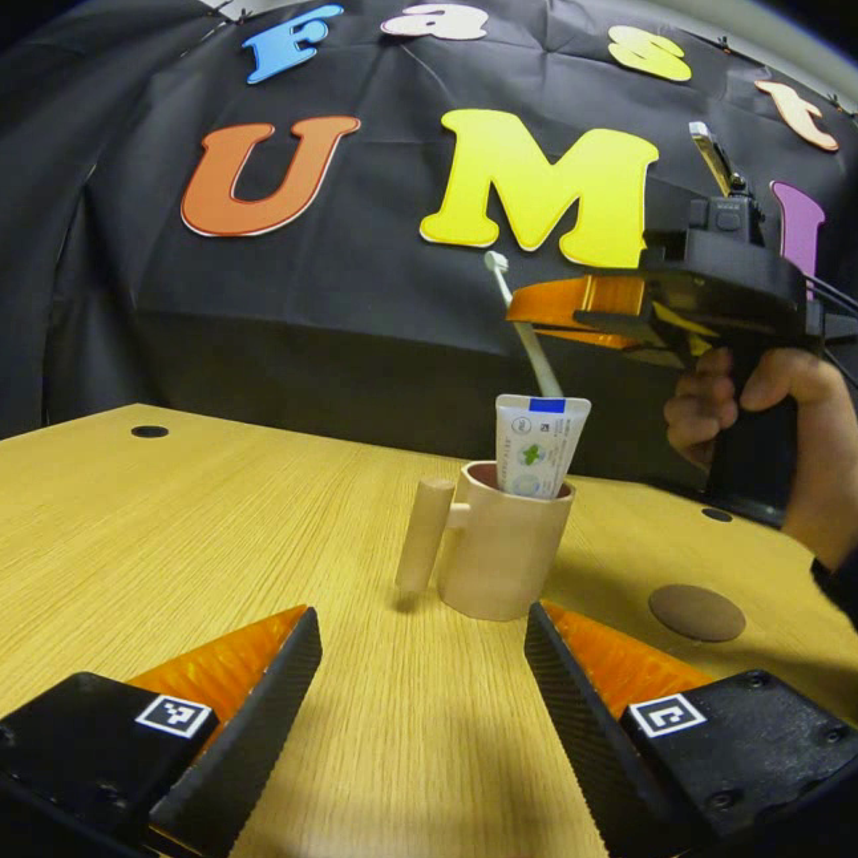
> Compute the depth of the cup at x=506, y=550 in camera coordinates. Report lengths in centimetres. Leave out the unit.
22.3
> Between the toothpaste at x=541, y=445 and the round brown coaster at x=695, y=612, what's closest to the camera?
toothpaste
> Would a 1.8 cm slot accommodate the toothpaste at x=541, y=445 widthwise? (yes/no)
no
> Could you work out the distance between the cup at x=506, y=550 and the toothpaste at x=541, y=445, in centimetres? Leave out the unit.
7.1
